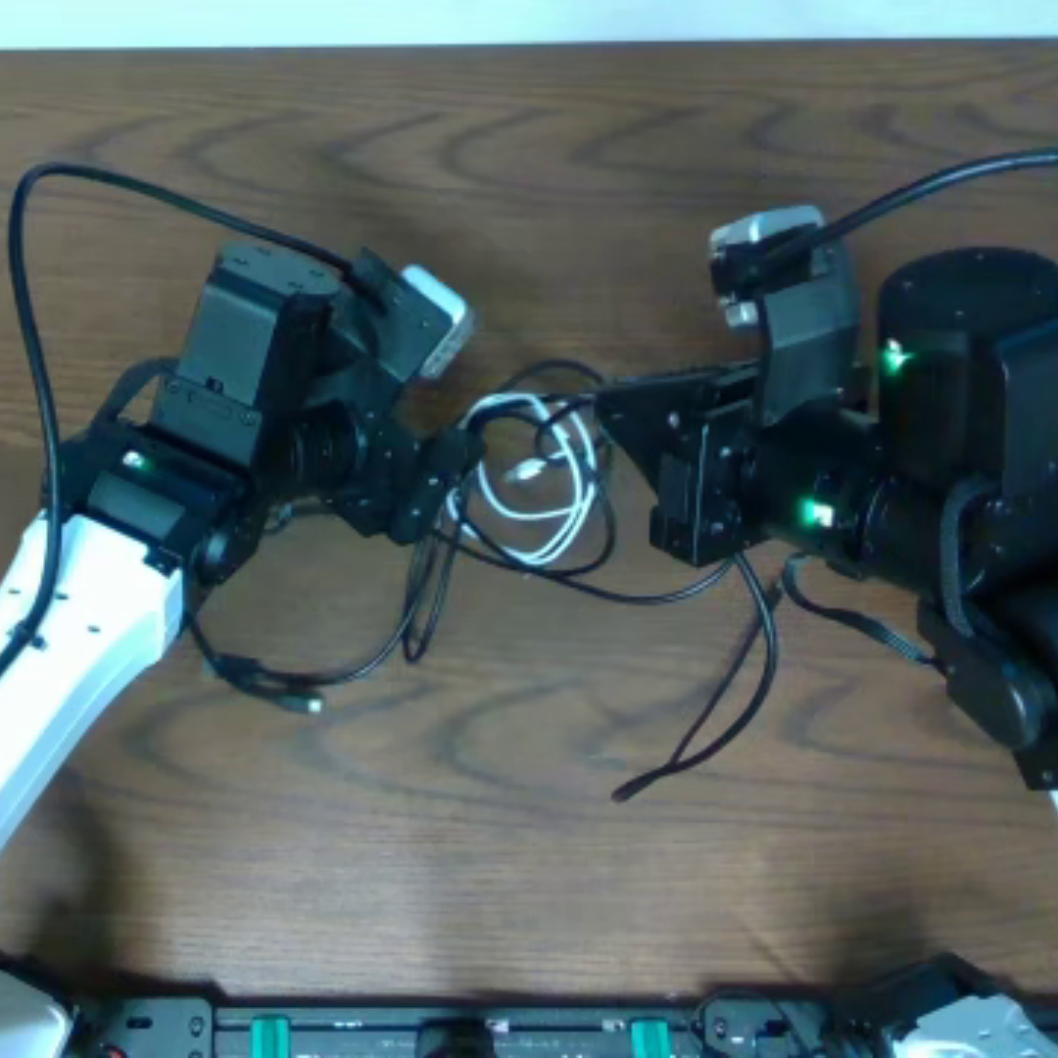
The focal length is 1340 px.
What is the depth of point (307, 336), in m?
0.583
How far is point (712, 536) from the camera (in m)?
0.535
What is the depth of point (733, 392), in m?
0.545
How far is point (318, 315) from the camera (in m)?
0.582
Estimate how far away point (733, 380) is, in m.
0.542
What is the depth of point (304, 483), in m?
0.646
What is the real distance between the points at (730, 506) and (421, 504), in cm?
19.6
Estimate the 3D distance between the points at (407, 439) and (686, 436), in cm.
18.1
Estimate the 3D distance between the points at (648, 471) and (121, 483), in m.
0.229
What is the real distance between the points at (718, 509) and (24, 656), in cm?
27.3
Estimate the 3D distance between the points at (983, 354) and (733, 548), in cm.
15.5
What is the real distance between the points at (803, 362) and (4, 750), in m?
0.354
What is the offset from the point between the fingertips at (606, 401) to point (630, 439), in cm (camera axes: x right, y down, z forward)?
0.7, 1.9, -1.8
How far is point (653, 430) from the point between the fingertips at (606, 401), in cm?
2.8
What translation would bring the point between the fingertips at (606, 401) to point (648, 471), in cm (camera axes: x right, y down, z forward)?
1.2, 3.4, -2.9
